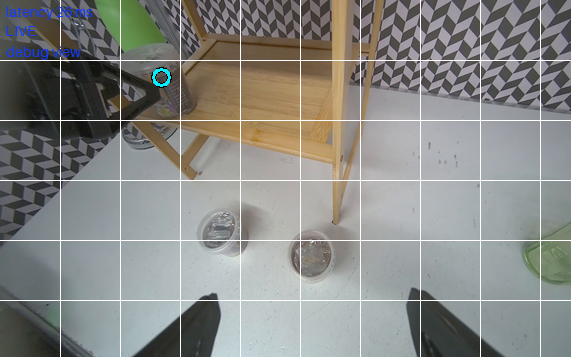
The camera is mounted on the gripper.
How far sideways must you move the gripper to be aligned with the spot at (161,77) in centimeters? 17.7 cm left
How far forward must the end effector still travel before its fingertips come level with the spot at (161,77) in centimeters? about 21.4 cm
